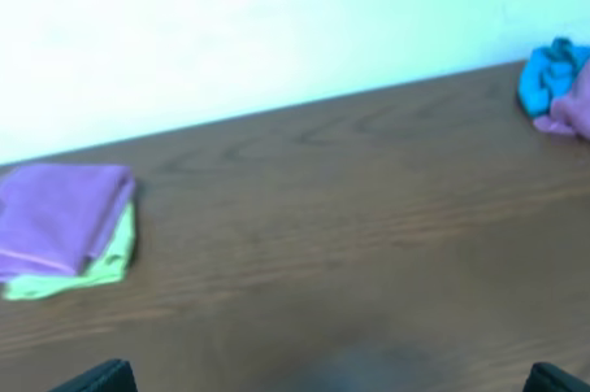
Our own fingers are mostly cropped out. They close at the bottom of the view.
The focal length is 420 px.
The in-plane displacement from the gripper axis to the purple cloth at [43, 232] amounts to 29.2cm left and 11.7cm down.
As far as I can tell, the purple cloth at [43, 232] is 43.3cm from the camera.
